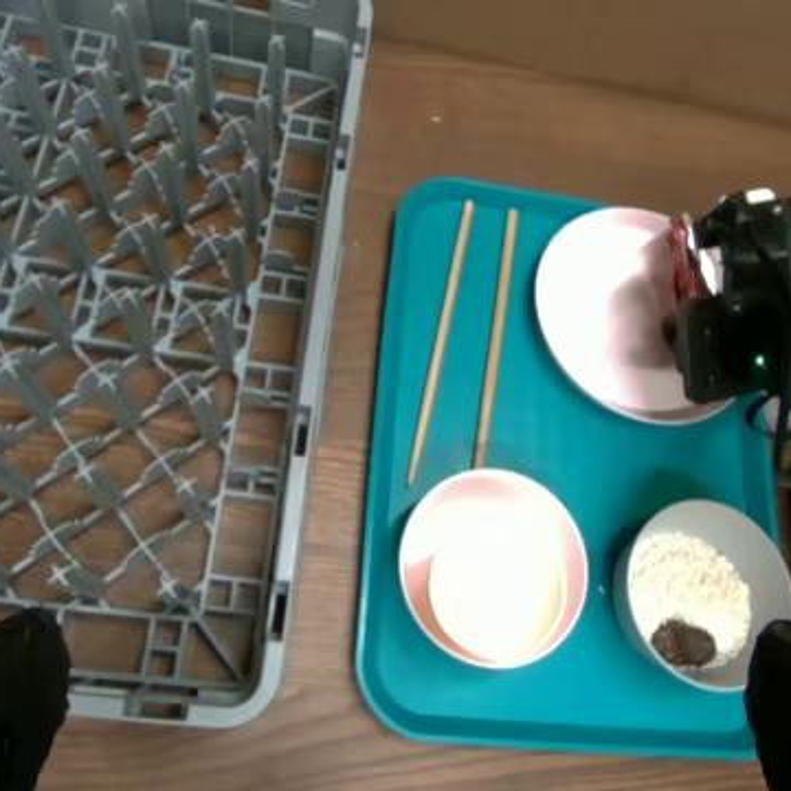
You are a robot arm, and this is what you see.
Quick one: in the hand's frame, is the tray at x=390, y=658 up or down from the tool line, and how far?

It's 27.4 centimetres down in the gripper's frame.

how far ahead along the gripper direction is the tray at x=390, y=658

It's 26.2 centimetres.

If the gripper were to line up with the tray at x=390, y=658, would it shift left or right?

From what I can see, left.

